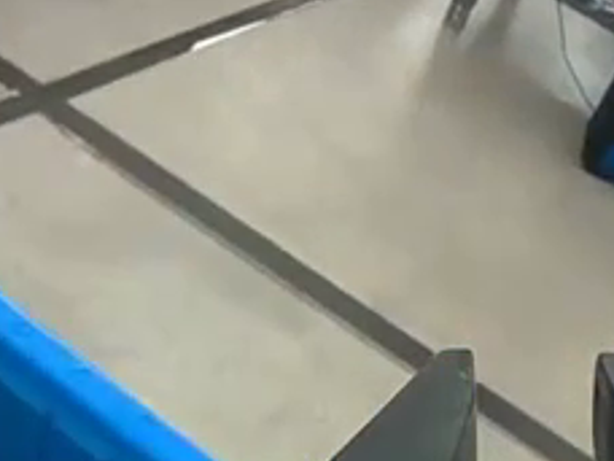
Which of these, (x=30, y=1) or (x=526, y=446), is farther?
(x=30, y=1)

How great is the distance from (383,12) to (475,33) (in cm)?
35.2

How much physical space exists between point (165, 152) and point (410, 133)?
0.73m

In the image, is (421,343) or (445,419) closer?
(445,419)

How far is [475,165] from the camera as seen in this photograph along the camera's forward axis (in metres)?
2.56

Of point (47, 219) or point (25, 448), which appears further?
point (47, 219)

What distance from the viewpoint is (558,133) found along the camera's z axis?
9.254 ft

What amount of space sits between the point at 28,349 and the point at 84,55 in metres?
2.26

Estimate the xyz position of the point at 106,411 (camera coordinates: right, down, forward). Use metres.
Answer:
(-0.073, 0.068, 0.348)

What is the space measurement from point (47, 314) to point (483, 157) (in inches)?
52.90

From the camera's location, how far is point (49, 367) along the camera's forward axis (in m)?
0.36

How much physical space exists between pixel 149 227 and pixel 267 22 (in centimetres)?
110.6

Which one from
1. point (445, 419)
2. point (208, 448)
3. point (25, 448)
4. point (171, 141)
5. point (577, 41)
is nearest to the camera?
point (445, 419)

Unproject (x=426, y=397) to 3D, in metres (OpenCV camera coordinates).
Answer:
(0.012, 0.017, 0.087)

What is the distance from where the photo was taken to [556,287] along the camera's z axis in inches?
87.61

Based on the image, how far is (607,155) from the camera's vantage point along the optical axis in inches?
103.78

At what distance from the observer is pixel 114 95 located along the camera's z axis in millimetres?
2419

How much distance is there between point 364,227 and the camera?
7.281 feet

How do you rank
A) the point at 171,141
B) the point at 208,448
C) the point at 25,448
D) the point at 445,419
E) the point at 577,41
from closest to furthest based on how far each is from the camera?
1. the point at 445,419
2. the point at 25,448
3. the point at 208,448
4. the point at 171,141
5. the point at 577,41

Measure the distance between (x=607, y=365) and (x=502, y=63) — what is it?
311.9 centimetres

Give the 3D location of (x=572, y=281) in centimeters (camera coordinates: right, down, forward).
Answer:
(70.8, 13.7, 226.1)

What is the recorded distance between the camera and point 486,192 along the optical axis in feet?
8.08

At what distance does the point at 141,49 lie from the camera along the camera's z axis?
260.7 cm
